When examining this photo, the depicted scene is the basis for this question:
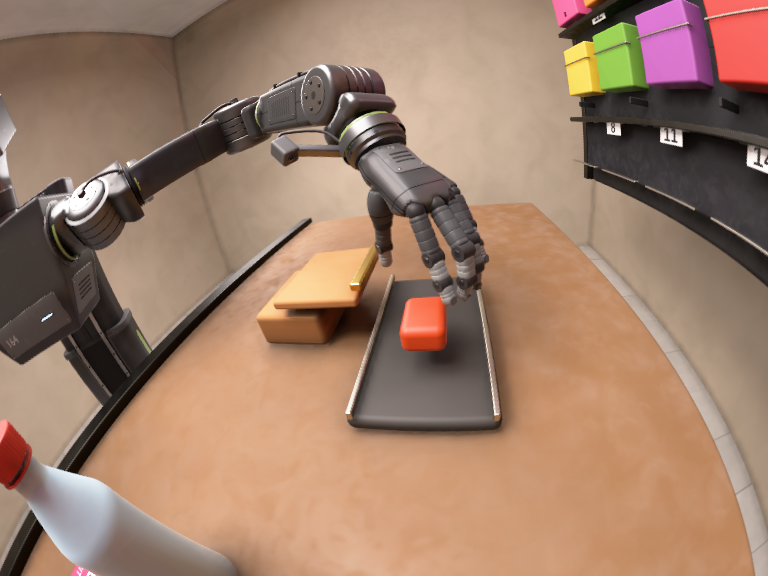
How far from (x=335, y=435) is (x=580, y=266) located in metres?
0.460

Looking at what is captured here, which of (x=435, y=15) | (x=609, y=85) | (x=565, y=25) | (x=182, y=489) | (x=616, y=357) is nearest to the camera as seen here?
(x=182, y=489)

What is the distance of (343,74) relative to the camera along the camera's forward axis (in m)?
0.223

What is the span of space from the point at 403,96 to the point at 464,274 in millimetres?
2346

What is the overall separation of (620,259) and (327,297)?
2.373 meters

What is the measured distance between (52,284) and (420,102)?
2.430 metres

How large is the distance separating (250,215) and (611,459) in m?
3.185

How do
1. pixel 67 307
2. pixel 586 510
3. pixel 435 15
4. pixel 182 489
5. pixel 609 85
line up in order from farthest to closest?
pixel 435 15, pixel 609 85, pixel 67 307, pixel 182 489, pixel 586 510

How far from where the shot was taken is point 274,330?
372 millimetres

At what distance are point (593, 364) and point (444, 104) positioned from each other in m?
2.323

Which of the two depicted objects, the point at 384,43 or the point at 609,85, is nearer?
the point at 609,85

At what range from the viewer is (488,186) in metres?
2.258

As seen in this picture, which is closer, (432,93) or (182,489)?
(182,489)

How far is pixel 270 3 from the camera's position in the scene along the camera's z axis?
5.331ft

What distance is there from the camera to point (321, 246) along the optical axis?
2.370 ft

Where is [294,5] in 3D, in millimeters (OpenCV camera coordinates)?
(-781, -2466, 1638)

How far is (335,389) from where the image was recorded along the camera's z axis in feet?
0.990

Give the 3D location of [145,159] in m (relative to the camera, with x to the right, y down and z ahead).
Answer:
(-0.373, -0.201, 0.323)

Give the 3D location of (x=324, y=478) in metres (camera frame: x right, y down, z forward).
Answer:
(-0.050, 0.161, 0.209)

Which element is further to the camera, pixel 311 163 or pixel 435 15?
pixel 311 163

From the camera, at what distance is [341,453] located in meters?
0.230

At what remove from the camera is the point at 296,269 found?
2.030 feet

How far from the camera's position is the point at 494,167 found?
216.7 cm
